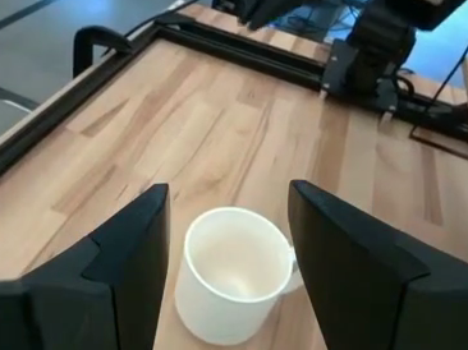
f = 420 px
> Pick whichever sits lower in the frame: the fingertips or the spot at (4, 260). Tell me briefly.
The spot at (4, 260) is lower in the frame.
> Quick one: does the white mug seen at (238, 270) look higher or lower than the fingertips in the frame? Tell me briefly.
In the frame, the white mug seen at (238, 270) appears lower than the fingertips.
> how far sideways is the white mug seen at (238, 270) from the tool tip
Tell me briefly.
It comes to 3.5 cm to the right.
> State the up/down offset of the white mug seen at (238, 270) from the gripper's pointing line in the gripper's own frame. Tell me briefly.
Around 20.5 cm down, I think.
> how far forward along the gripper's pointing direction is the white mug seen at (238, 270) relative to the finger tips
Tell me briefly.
Estimated 22.7 cm.
